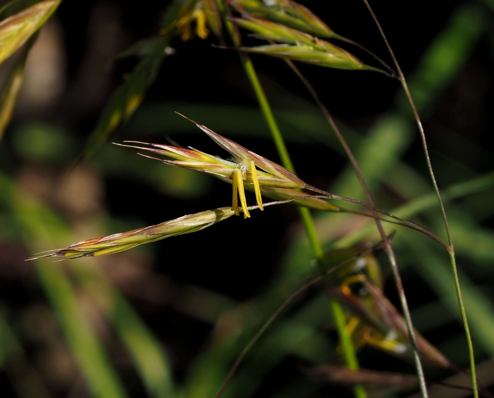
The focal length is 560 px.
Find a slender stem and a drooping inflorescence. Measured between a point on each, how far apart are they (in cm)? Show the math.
Slender stem: at (369, 53), depth ≈ 5.5 cm
Drooping inflorescence: at (230, 166), depth ≈ 5.0 cm
Difference across the image ≈ 1.8 cm
Depth difference = 5.5 − 5.0 = 0.5 cm
Distance = √(difference across the image² + depth difference²) = √(1.8² + 0.5²) = 1.9 cm
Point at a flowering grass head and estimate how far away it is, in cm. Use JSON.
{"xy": [143, 235], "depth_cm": 5.0}
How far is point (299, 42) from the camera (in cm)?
5.9
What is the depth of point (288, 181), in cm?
5.0
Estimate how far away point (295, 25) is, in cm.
6.0
